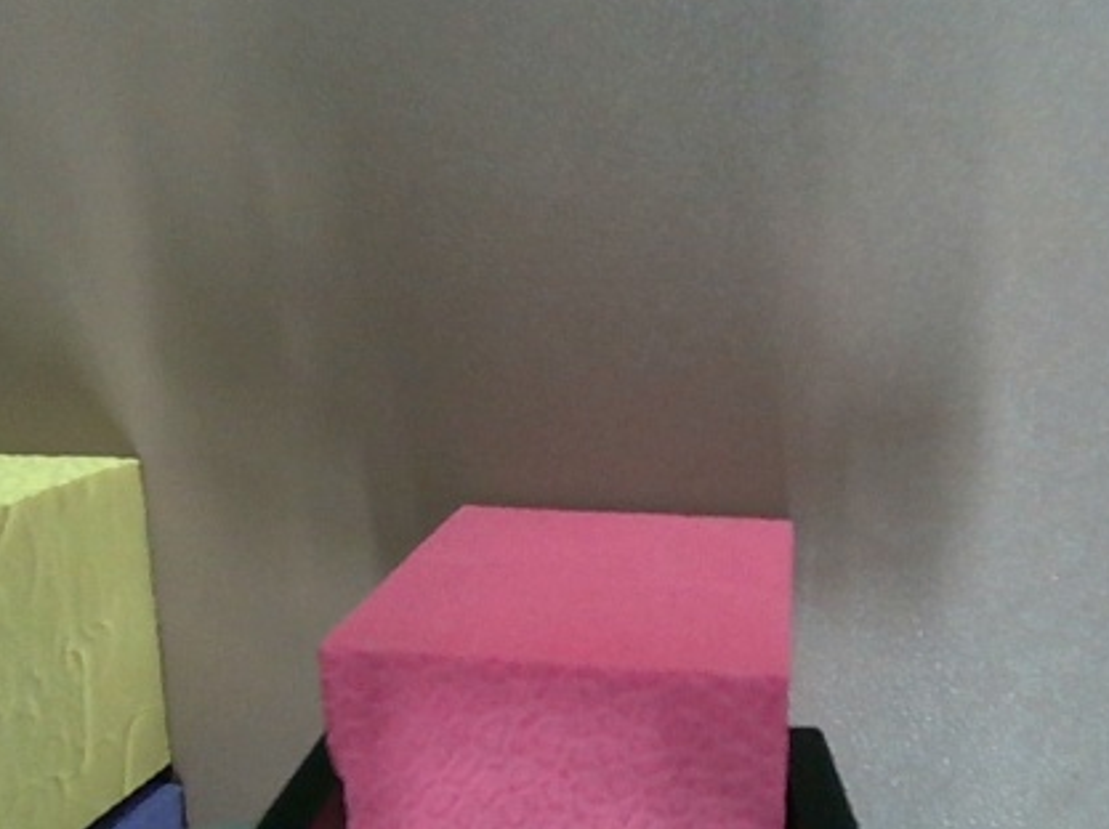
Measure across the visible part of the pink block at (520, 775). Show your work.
Actual span ≈ 5.6 cm
Opposite edges: (341, 775), (783, 775)
Span in the image = 783 - 341 = 442 px
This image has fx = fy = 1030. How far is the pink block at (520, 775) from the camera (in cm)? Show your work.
Depth = focal length × actual span / span in the image = 1030 × 5.6 / 442 = 13.0 cm
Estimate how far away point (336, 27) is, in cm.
17.7
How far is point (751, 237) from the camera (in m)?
0.172
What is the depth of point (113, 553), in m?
0.190
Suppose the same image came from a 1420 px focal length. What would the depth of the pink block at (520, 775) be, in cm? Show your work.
Depth = focal length × actual span / span in the image = 1420 × 5.6 / 442 = 18.0 cm
